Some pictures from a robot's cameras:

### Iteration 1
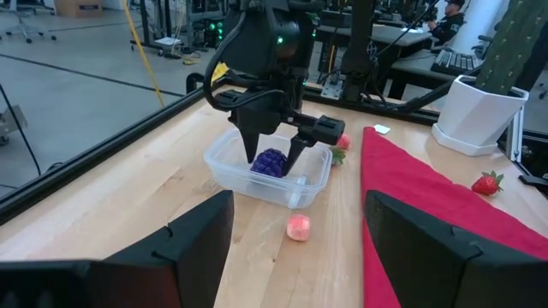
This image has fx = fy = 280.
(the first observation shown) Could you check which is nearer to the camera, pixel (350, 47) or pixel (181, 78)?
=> pixel (350, 47)

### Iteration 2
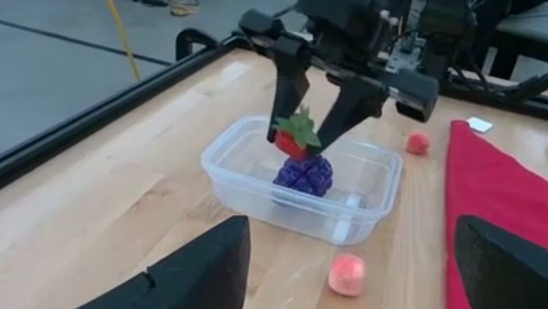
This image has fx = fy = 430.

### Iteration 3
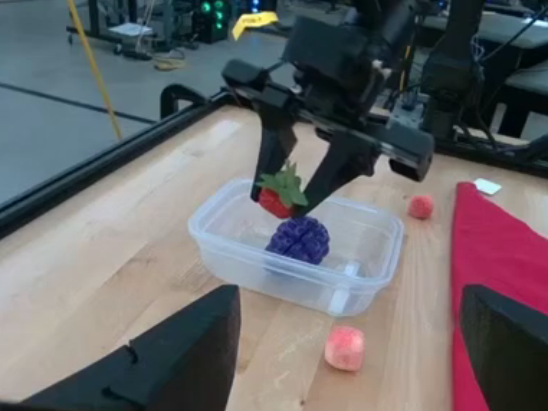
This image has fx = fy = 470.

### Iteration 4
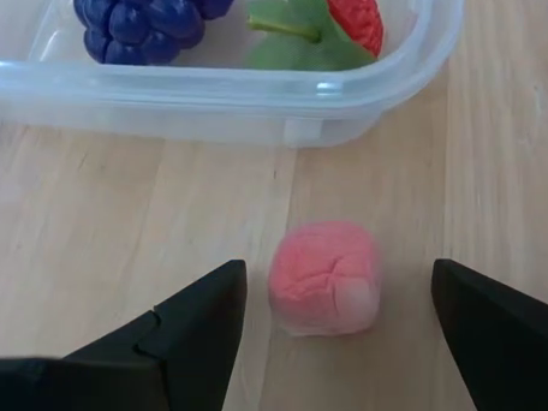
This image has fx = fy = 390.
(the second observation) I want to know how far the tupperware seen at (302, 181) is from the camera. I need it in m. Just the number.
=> 0.395
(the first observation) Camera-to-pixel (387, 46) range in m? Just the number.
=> 0.960
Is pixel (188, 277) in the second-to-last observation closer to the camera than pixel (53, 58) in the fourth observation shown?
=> No.
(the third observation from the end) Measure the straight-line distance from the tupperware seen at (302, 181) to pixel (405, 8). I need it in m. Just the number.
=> 0.174
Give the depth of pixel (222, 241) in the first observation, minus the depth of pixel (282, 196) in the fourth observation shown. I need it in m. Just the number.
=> -0.032
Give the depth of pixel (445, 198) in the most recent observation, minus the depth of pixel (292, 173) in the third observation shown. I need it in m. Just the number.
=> -0.238
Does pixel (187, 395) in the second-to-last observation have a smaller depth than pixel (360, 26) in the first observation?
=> Yes.
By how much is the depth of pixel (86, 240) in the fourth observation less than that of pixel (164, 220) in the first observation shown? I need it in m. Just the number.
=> 0.207
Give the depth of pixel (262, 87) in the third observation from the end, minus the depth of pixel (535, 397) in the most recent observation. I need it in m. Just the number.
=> 0.608
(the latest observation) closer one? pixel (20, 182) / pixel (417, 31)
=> pixel (417, 31)
